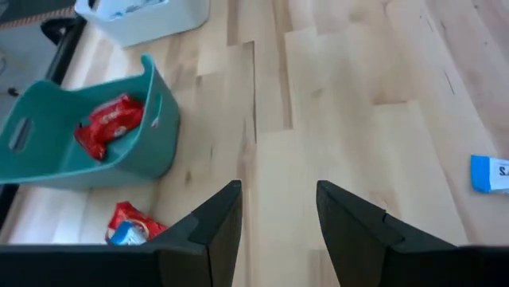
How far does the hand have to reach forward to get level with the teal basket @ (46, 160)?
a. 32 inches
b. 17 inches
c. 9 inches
c.
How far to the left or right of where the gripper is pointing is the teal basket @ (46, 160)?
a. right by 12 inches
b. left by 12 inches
b.
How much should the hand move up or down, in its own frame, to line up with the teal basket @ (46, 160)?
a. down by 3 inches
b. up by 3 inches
a.
